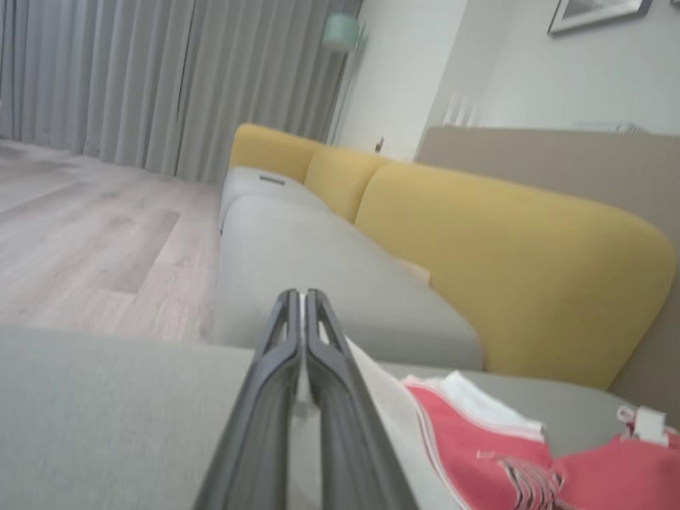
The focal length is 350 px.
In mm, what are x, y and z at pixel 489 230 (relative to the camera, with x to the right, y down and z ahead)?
(379, -61, 929)

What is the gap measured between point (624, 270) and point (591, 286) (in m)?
0.070

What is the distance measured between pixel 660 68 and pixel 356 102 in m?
2.165

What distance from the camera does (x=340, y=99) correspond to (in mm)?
3497

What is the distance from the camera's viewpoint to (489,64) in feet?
6.296

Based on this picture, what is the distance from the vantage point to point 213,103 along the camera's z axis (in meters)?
3.283

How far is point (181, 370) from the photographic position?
0.340m

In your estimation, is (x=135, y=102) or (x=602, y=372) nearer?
(x=602, y=372)

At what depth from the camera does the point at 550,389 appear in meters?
0.588

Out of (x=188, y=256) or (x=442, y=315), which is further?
(x=188, y=256)

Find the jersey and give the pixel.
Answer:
(484,454)

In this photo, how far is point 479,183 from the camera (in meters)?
1.087

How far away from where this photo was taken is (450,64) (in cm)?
186.0

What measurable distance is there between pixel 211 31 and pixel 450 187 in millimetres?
3065

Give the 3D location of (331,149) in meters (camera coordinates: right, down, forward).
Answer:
(-0.063, -0.753, 2.508)

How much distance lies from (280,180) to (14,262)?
4.532 ft

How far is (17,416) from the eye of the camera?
228mm

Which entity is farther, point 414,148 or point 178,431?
point 414,148
